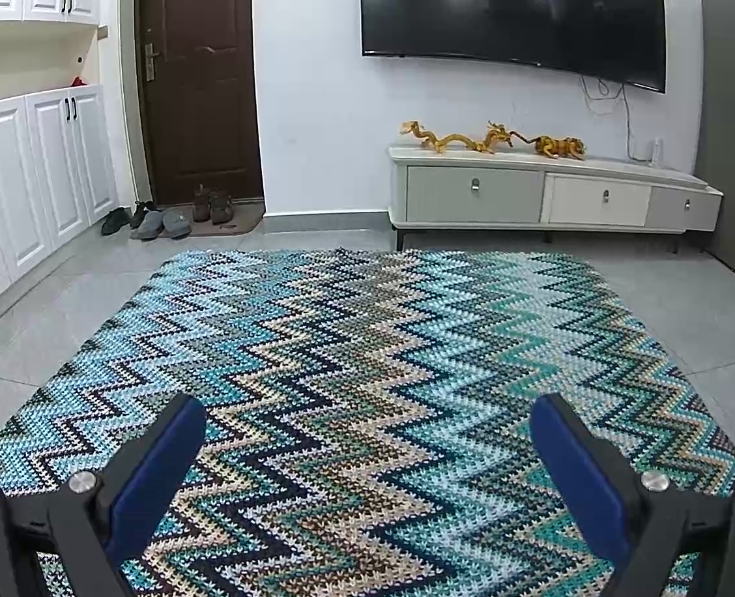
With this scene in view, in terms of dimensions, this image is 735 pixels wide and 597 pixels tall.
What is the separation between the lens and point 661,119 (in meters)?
1.568

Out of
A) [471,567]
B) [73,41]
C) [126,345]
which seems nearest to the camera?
[471,567]

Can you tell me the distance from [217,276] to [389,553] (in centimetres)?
39.3

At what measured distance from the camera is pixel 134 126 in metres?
2.054

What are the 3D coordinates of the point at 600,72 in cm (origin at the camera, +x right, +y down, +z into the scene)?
(110.8, -105.8, 143.6)

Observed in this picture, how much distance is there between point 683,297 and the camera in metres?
1.293

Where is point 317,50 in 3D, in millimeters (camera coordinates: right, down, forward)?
(-217, -1068, 1485)

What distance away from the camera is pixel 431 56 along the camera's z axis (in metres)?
1.460

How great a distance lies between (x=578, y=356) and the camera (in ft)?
1.066

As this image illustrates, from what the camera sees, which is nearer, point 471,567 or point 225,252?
point 471,567

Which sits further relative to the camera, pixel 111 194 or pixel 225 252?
pixel 111 194

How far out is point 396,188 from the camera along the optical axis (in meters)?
1.545

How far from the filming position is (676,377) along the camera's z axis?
0.279m

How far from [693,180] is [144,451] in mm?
2427

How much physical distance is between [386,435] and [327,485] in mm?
56

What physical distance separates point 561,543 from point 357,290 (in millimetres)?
328

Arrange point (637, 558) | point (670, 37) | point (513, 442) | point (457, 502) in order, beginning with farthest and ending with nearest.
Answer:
1. point (670, 37)
2. point (513, 442)
3. point (457, 502)
4. point (637, 558)

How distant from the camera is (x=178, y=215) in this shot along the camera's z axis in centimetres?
196.0

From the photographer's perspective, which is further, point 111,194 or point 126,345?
point 111,194

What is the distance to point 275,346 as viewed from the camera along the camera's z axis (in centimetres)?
35.7

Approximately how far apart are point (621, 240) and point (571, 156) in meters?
0.571

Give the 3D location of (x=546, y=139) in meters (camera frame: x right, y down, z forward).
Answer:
(0.799, -0.700, 1.558)

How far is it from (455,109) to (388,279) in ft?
4.791
